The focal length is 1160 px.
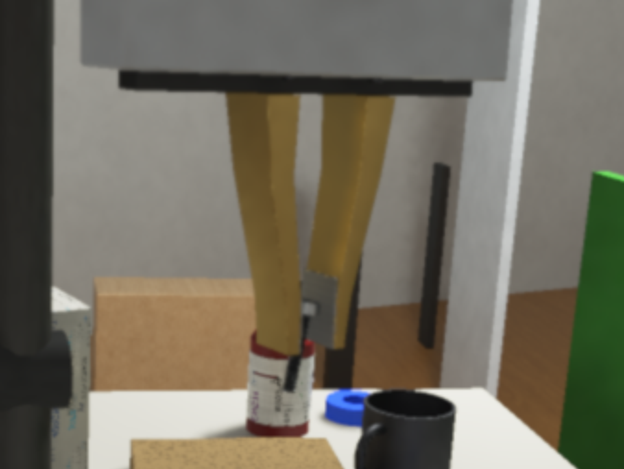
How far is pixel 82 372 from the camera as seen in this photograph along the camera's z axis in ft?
3.120

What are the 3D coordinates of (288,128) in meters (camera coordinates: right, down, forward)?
(-0.007, -0.032, 0.360)

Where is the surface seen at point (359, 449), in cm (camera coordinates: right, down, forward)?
(4.1, 18.8, 100.7)

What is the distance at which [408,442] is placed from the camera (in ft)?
3.366

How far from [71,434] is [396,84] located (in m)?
0.646

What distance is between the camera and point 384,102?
381mm

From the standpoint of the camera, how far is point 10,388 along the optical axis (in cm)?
83.0

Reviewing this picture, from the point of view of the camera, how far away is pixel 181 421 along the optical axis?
120.2 cm

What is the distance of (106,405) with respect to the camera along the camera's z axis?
1.239 m

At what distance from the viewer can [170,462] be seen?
1.012m

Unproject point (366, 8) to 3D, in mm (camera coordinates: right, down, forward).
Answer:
(17, -70, 367)

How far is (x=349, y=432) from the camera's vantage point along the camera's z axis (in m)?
1.202

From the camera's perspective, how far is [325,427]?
1214mm
